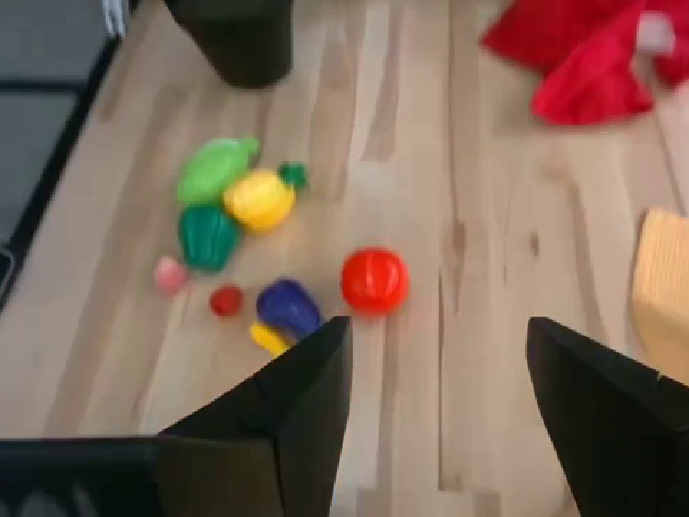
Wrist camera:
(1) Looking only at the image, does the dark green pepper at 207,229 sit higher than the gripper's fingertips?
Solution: Yes.
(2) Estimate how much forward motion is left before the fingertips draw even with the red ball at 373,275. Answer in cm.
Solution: The red ball at 373,275 lies ahead of the gripper tips, along the gripper axis, by 23.3 cm.
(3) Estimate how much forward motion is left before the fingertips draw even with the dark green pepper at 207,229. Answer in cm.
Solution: The dark green pepper at 207,229 lies ahead of the gripper tips, along the gripper axis, by 26.0 cm.
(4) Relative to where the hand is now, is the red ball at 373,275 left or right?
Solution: Compared with the jaws, the red ball at 373,275 is off to the left.
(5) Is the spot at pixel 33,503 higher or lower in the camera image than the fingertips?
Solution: In the camera image, the spot at pixel 33,503 appears lower than the fingertips.
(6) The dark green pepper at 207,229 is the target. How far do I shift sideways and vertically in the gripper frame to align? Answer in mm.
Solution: To line the gripper up with the dark green pepper at 207,229 in its own frame, it should move 169 mm to the left and 55 mm down.
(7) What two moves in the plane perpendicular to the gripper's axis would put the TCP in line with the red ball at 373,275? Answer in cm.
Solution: Aligning the claw with the red ball at 373,275 in the gripper frame takes 3.5 cm to the left and 8.3 cm down.
